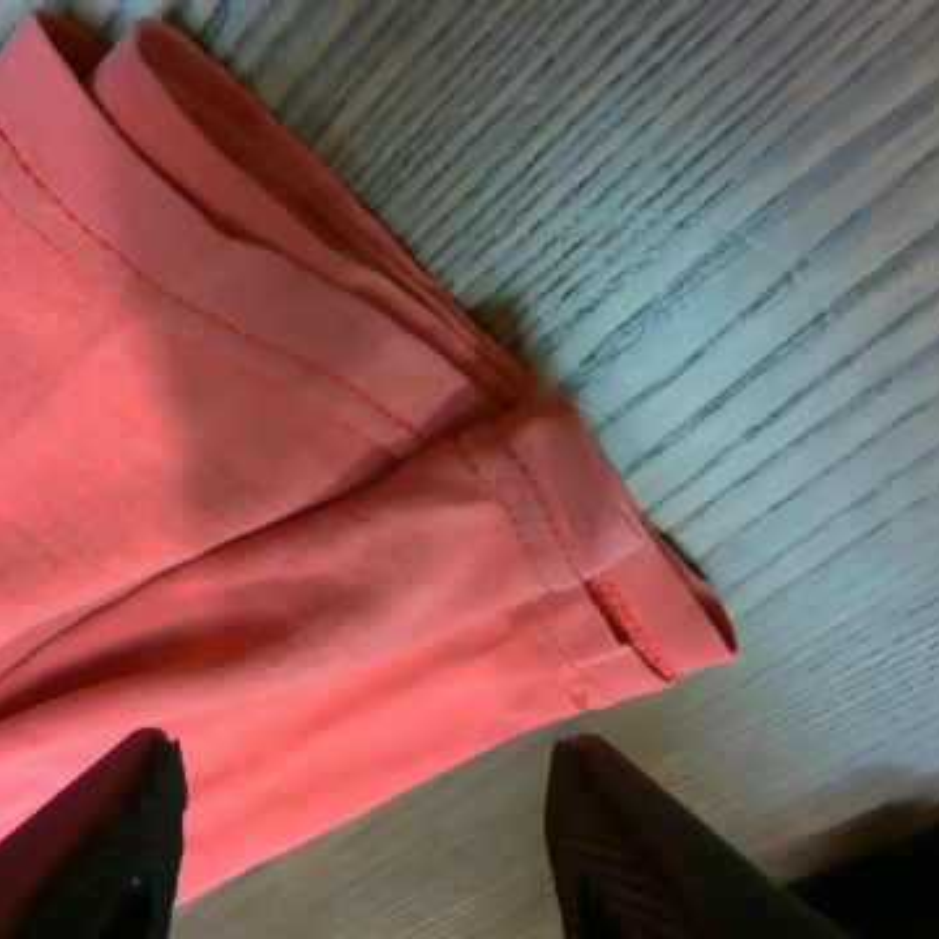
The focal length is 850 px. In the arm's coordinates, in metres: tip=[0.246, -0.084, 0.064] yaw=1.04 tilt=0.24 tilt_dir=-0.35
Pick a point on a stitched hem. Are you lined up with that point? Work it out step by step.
Stitched hem: pixel (316, 366)
Going straight down, the gripper lands at: (349, 440)
Offset right in the picture ~ -0.005 m
Offset up in the picture ~ 0.014 m
Picture right, in the arm's axes = (cos(yaw), sin(yaw)) = (cos(1.04), sin(1.04)) = (0.506, 0.862)
Picture up, in the arm's axes = (-sin(yaw), cos(yaw)) = (-0.862, 0.506)
Move = offset right * picture right + offset up * picture up = -0.005 * (0.506, 0.862) + 0.014 * (-0.862, 0.506) = (-0.015, 0.003) m
New position = tip + move = (0.246, -0.084) + (-0.015, 0.003) = (0.231, -0.081) m
Distance to move = sqrt((-0.015)**2 + 0.003**2) = 0.015 m
Lined up (within 0.02 m)? 0.015 < 0.02, so yes
